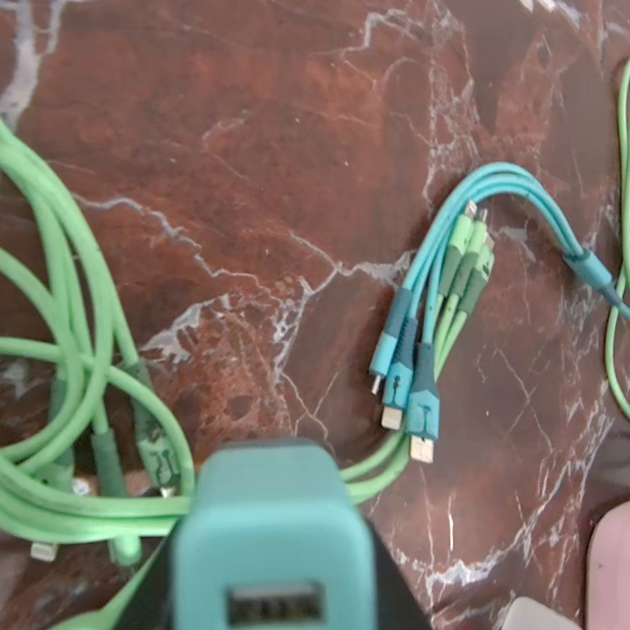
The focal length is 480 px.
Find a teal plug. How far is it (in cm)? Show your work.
Pixel: (271, 545)
Opposite edges: (171, 573), (374, 570)
Apparent size = √((374 − 171)² + (573 − 570)²) = 203 px
Real size ≈ 2.9 cm
Depth = focal length × real size ÷ apparent size = 480 × 2.9 ÷ 203 = 6.9 cm
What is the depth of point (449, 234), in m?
0.192
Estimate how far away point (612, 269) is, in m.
0.272
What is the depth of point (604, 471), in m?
0.260
